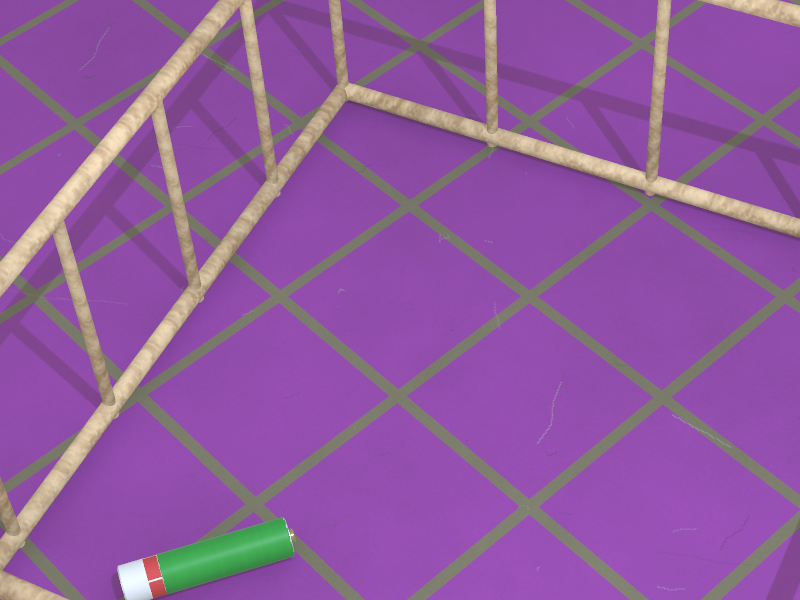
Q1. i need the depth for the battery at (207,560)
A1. Around 0.450 metres

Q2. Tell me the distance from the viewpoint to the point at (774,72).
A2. Around 0.569 metres

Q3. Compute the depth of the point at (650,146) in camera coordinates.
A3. Around 0.522 metres

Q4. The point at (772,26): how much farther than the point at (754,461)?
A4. Around 0.111 metres

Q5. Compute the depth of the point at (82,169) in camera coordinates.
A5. Around 0.439 metres

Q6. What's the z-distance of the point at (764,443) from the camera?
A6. Around 0.476 metres

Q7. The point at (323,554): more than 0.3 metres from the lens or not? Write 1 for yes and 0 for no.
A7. 1

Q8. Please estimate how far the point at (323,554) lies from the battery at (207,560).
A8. Around 0.031 metres

